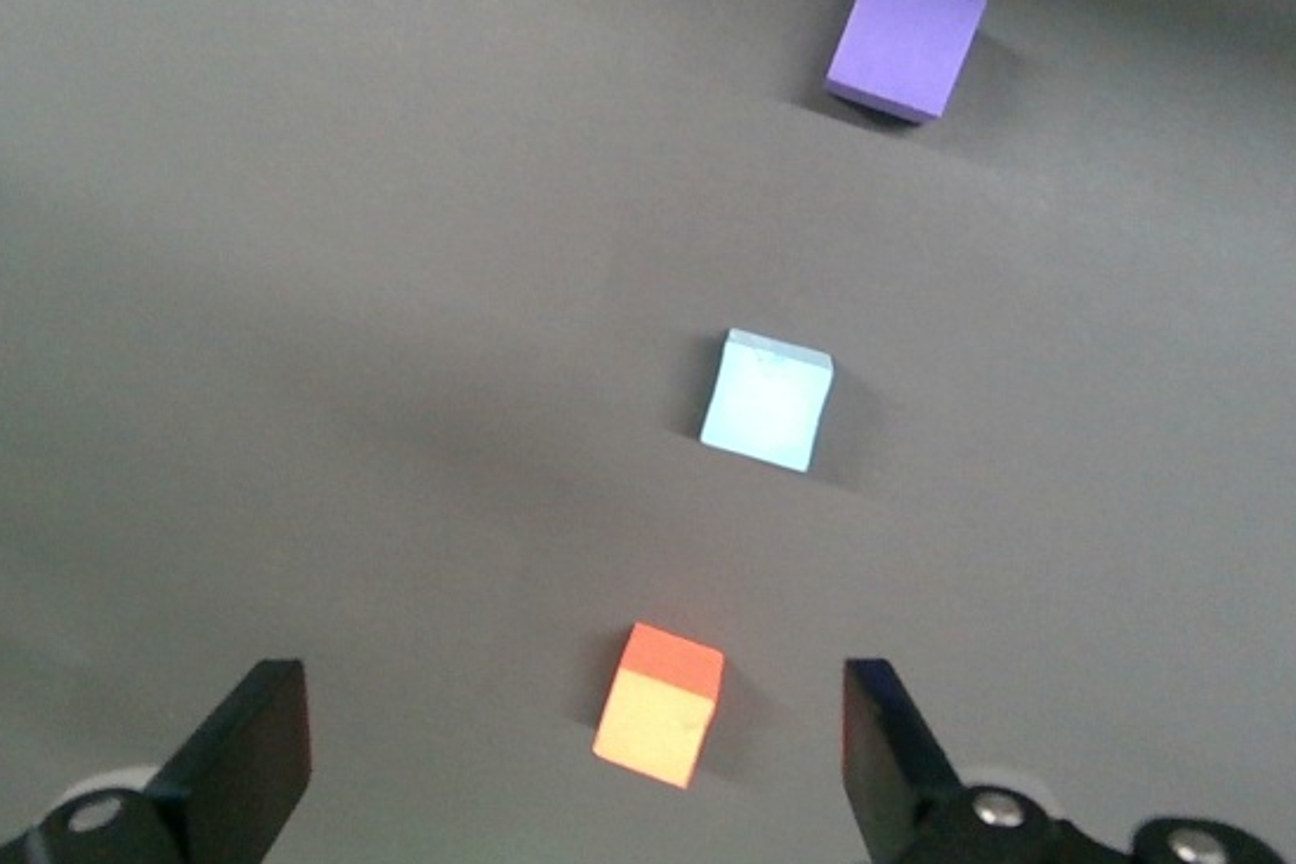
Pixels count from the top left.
Q1. Counting pixel columns from the left edge, does the orange block seen at <662, 707> sit in a lower-numbered column than the purple block seen at <907, 36>?
(A) yes
(B) no
A1. (A)

Q2. If something is placed just right of the orange block seen at <662, 707> in the picture, is it on the side of the orange block seen at <662, 707> that faces the purple block seen at <907, 36>?
(A) yes
(B) no
A2. (A)

